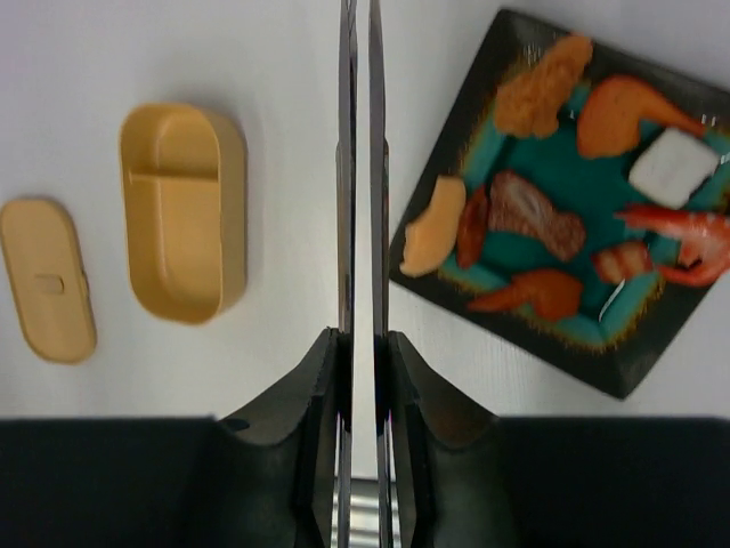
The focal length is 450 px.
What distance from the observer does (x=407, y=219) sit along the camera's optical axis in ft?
1.116

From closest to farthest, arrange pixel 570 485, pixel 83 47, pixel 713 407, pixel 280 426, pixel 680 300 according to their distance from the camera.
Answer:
pixel 570 485 < pixel 280 426 < pixel 680 300 < pixel 713 407 < pixel 83 47

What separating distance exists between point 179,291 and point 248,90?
0.201 m

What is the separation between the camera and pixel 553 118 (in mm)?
287

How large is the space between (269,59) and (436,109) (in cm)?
14.4

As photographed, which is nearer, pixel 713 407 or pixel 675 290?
pixel 675 290

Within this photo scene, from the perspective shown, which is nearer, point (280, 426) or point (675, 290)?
point (280, 426)

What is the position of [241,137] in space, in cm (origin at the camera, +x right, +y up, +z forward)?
(-11.1, 12.3, 38.7)

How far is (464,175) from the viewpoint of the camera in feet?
1.075

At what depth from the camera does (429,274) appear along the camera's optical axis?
1.150 feet

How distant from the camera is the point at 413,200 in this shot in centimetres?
33.6

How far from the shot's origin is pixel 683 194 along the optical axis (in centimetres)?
27.8

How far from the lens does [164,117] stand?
0.387 metres

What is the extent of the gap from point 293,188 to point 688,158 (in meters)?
0.285

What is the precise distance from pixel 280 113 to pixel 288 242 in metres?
0.109

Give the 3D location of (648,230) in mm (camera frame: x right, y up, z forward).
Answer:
(190, 33, 302)

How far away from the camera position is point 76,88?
42.3cm

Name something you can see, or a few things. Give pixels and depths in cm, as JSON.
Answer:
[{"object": "black tray", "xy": [616, 363], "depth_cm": 32.4}, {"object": "food", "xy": [525, 210], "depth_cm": 32.1}]
